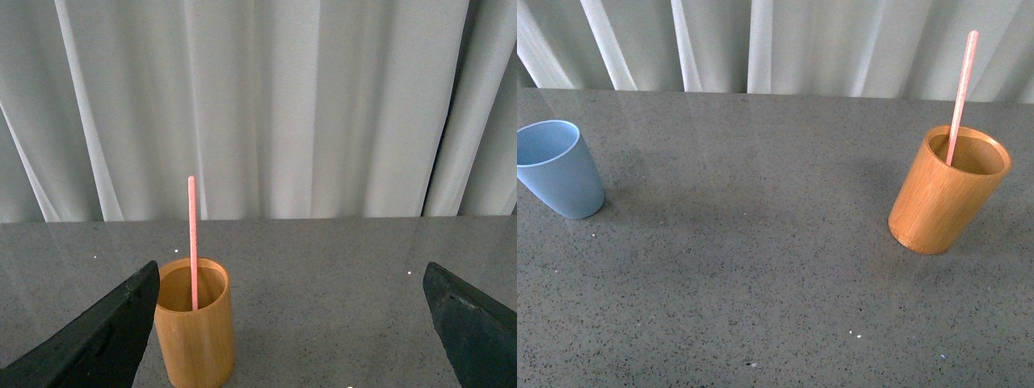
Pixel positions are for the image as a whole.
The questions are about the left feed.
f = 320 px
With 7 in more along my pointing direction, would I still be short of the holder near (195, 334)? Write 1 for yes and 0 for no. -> 0
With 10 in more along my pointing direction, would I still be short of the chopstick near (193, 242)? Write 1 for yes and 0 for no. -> 0
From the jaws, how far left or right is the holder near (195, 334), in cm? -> 6.7 cm to the left.
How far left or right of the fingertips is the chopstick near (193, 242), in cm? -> 7.7 cm to the left, approximately.
